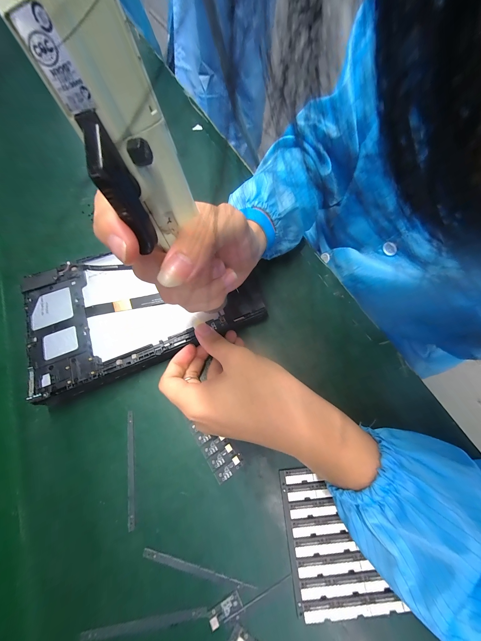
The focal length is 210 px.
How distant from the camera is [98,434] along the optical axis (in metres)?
0.205

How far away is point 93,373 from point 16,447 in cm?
11.0

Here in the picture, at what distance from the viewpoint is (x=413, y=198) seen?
25.0cm

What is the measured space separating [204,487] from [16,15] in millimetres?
275

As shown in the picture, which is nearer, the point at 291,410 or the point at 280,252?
the point at 291,410

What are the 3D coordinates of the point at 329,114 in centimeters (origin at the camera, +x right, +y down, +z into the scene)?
(10.3, -23.6, 24.2)

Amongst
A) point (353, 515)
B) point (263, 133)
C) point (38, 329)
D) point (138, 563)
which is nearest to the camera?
point (353, 515)

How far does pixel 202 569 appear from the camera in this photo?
17.1 centimetres

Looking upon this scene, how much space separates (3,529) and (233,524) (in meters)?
0.209

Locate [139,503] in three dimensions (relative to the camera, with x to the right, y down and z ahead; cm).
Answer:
(-8.9, 16.1, 18.6)

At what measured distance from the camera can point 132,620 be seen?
16.1 cm

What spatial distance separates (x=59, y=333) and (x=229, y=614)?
0.284 metres

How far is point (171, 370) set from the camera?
7.87 inches

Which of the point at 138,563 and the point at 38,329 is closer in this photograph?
the point at 138,563

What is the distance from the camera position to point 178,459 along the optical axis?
0.659 ft

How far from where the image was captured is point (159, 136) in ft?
0.310

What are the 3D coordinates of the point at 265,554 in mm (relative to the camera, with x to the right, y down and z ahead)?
(21, 194, 175)

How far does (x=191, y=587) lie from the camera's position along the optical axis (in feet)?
0.546

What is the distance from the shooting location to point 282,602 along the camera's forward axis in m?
0.163

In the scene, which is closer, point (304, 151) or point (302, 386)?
point (302, 386)

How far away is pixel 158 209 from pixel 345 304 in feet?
0.774

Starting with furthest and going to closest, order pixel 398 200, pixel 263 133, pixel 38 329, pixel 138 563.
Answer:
pixel 263 133, pixel 398 200, pixel 38 329, pixel 138 563

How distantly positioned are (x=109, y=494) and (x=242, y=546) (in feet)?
0.405
